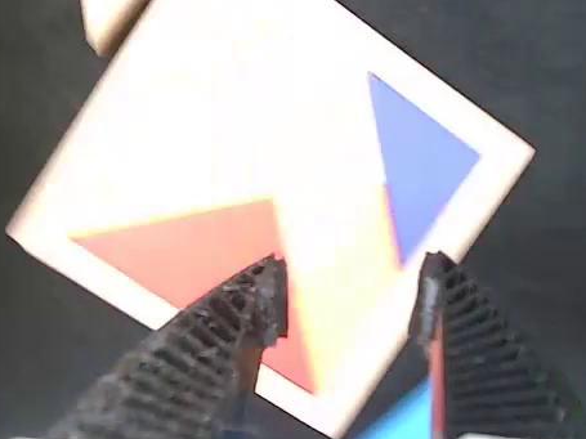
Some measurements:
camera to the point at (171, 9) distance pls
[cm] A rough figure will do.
18 centimeters.
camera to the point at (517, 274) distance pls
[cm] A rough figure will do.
20 centimeters.
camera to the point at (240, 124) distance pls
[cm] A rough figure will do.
19 centimeters.
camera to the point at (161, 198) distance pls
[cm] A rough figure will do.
20 centimeters.
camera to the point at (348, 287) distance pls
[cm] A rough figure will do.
20 centimeters.
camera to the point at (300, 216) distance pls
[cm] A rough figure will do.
20 centimeters.
